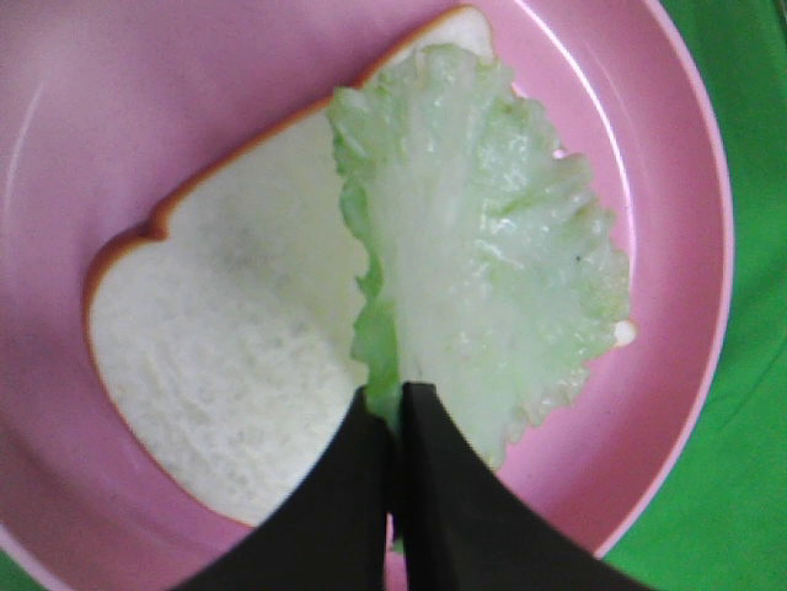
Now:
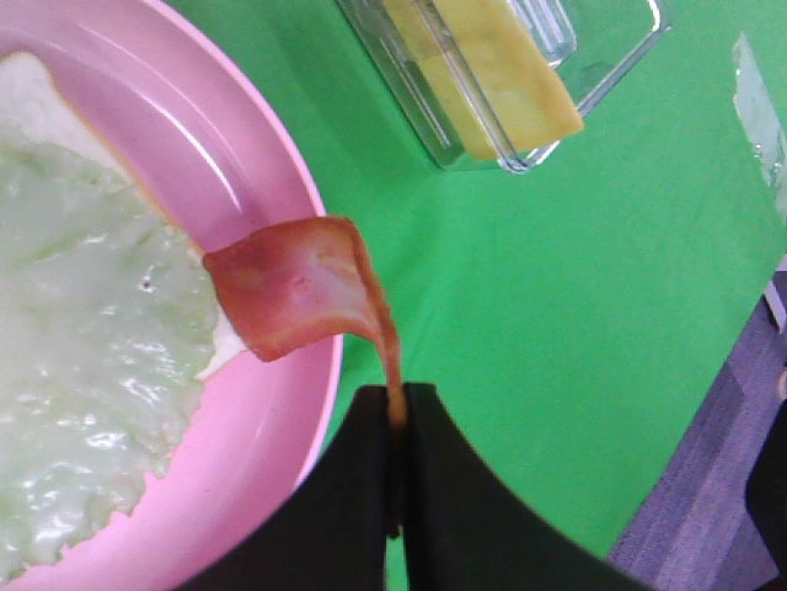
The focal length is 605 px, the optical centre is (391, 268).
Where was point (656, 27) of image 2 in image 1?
out of view
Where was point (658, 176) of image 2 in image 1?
out of view
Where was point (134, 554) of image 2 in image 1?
hidden
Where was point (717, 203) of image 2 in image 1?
out of view
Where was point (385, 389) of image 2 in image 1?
on the gripper
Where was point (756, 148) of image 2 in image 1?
out of view
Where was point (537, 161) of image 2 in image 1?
out of view
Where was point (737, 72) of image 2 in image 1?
out of view
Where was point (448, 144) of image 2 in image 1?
out of view
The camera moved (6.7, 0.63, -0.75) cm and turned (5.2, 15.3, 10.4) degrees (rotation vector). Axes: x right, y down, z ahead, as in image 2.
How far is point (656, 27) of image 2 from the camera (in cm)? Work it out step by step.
Match in image 1: out of view, so can't triangulate
Depth ≈ 28.1 cm
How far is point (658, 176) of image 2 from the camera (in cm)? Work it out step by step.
Match in image 1: out of view, so can't triangulate
Depth ≈ 35.6 cm
